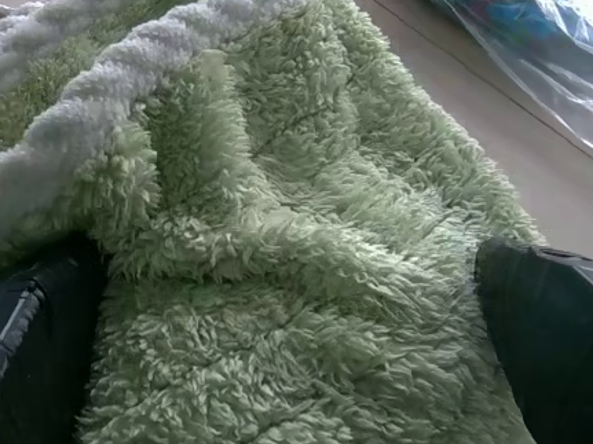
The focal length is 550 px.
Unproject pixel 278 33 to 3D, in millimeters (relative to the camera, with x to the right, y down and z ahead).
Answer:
(-4, -37, 106)

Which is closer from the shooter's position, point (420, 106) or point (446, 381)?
point (446, 381)

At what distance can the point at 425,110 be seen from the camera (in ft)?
0.404

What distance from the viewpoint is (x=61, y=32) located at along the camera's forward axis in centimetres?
9.6

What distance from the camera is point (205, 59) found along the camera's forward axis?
0.094 metres

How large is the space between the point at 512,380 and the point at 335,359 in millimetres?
29

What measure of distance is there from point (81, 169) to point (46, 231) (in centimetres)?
1.1

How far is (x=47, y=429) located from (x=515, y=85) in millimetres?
234

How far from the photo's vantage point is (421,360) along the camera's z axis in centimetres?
8.7

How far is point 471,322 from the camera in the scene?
0.314ft

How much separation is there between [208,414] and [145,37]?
6.2 centimetres

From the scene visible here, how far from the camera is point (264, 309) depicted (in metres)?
0.084

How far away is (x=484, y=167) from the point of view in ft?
0.403

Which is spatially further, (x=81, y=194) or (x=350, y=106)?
(x=350, y=106)

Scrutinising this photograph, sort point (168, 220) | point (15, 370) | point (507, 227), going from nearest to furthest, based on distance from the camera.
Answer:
point (15, 370), point (168, 220), point (507, 227)

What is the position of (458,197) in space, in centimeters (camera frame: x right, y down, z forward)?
(3.3, -0.5, 11.7)

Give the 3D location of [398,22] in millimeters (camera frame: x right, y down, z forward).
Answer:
(44, -88, 242)

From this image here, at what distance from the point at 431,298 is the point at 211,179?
0.042 meters

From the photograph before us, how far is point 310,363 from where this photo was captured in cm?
8.2

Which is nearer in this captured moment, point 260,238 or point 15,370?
point 15,370

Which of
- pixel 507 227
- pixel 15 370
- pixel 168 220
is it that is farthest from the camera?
pixel 507 227

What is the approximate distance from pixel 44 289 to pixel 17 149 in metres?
0.022

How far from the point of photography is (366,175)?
0.110 meters
